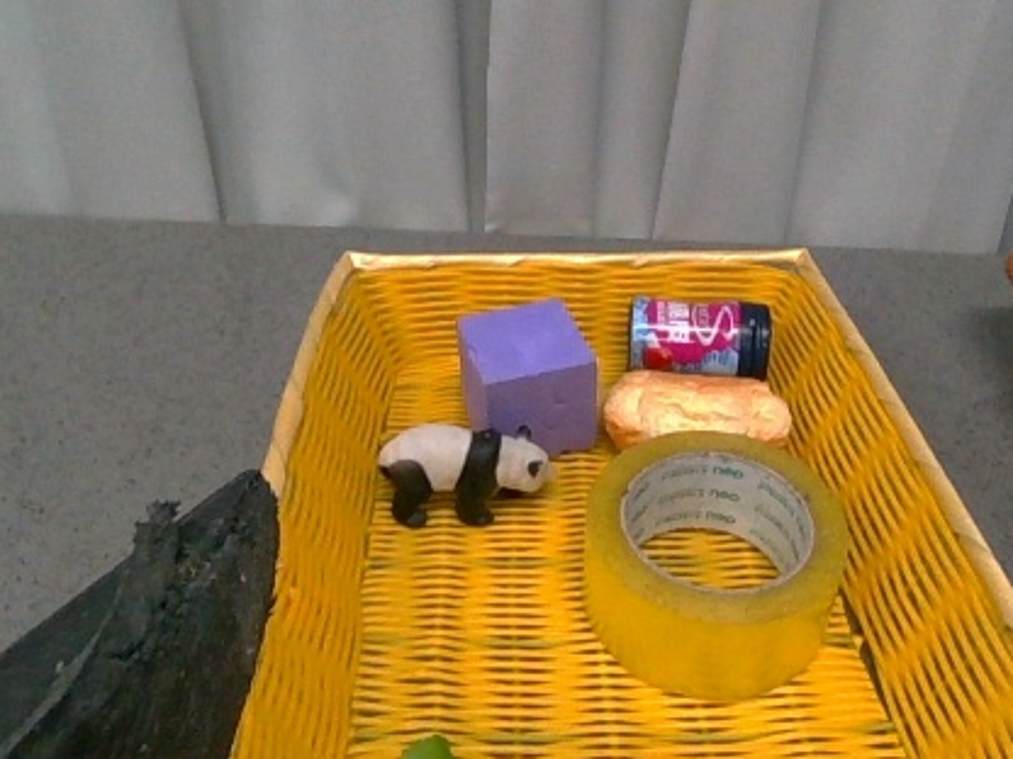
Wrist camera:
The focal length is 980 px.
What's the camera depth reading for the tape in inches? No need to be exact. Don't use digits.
Fifteen inches
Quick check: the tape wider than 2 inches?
Yes
